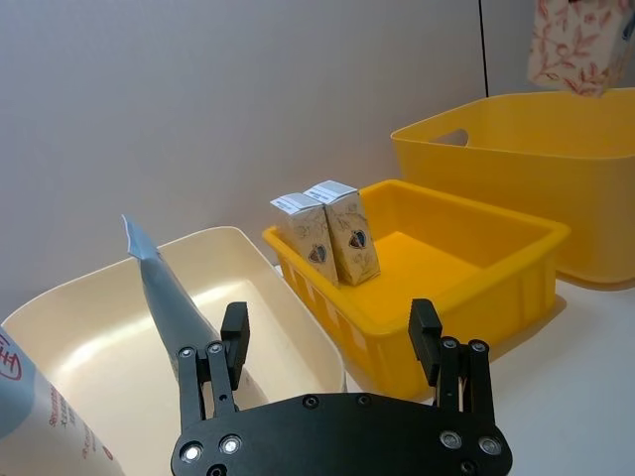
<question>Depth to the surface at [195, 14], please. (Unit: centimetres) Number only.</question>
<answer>40.1</answer>
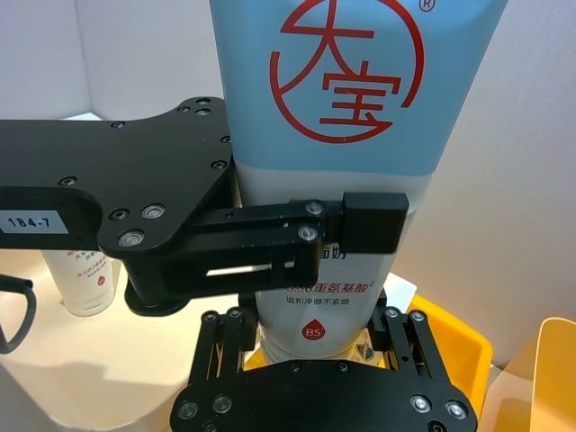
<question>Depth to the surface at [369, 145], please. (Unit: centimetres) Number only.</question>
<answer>9.3</answer>
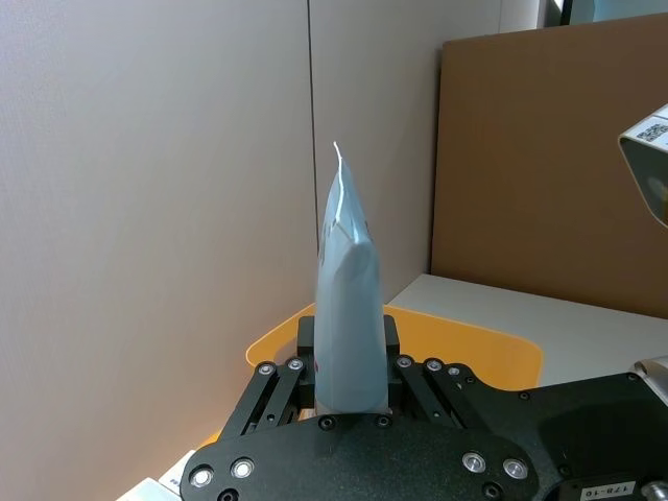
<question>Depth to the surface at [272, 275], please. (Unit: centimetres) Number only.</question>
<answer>52.7</answer>
